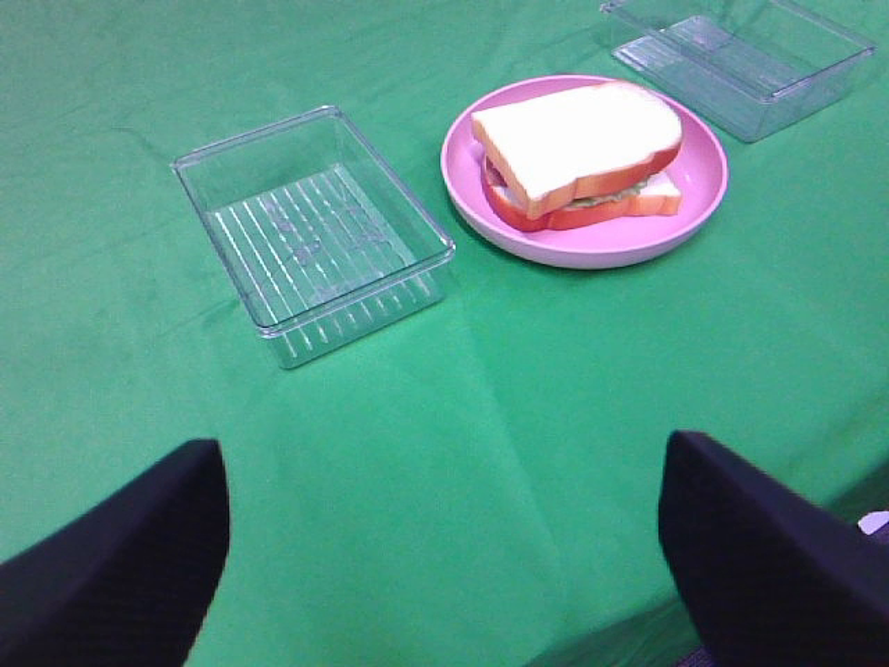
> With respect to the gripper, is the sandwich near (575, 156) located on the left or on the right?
Right.
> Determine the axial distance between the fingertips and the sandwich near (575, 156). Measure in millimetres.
384 mm.
